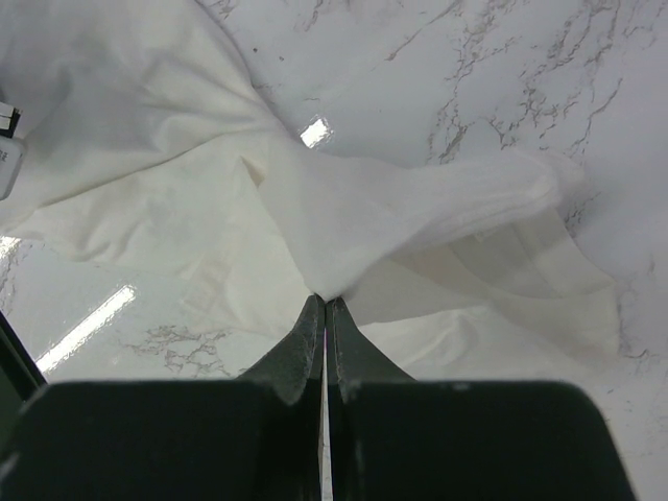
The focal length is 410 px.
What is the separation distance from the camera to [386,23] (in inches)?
11.37

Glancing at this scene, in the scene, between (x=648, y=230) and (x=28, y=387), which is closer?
(x=648, y=230)

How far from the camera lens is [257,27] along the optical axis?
0.311 m

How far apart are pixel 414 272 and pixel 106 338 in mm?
288

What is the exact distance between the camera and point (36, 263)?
387 mm

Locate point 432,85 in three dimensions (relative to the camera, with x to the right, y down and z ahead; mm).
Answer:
(71, -117, 286)

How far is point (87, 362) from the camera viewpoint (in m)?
0.385

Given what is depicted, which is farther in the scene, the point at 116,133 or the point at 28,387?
the point at 28,387

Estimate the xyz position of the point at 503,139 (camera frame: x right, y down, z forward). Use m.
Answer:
(0.118, -0.077, 0.279)

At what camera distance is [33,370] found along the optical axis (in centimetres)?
40.2

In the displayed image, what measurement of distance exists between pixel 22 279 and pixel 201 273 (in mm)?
200

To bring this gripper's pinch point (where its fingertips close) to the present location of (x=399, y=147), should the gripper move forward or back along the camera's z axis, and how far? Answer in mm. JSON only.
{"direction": "forward", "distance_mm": 147}

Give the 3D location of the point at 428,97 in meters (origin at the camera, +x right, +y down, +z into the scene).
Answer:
(0.068, -0.109, 0.288)

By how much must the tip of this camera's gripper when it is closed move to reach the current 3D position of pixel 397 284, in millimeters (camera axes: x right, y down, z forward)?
(50, 3, 152)

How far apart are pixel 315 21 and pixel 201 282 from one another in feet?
0.730

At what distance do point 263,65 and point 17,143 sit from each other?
0.174 m

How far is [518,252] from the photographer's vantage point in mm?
284

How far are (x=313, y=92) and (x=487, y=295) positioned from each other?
0.198m

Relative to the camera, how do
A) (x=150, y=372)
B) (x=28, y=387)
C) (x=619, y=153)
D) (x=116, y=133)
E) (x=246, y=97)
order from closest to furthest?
(x=619, y=153), (x=246, y=97), (x=116, y=133), (x=150, y=372), (x=28, y=387)

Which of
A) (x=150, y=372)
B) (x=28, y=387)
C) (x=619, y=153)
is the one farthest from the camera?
(x=28, y=387)

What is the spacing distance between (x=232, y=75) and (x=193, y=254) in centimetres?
14.6

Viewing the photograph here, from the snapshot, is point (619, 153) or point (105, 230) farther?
point (105, 230)

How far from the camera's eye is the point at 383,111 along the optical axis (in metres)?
0.296

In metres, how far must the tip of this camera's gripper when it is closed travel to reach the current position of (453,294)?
0.174

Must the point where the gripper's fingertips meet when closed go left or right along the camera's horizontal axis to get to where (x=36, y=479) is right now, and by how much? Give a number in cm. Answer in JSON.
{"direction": "left", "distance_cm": 2.0}

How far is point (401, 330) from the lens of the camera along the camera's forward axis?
308 mm

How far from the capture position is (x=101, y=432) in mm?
32
